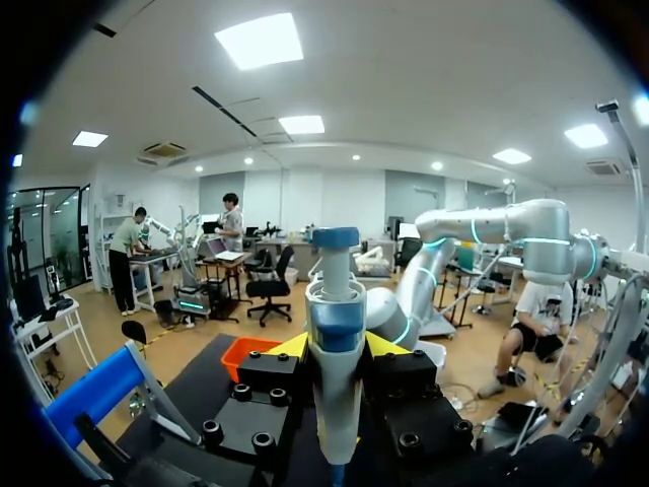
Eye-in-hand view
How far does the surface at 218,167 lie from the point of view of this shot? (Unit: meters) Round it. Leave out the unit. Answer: 4.4
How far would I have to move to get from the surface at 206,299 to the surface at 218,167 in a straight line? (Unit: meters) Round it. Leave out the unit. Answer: 3.7
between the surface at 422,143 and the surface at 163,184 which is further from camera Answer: surface at 163,184
